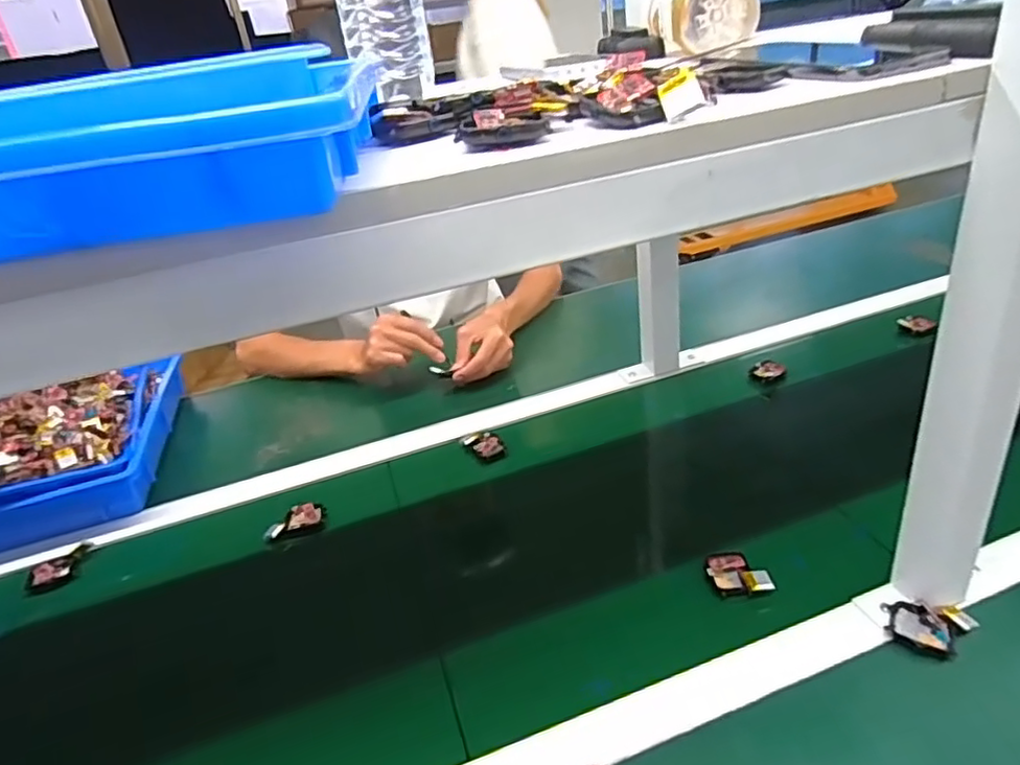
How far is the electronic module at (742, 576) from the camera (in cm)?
58.7
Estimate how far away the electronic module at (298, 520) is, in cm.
72.8
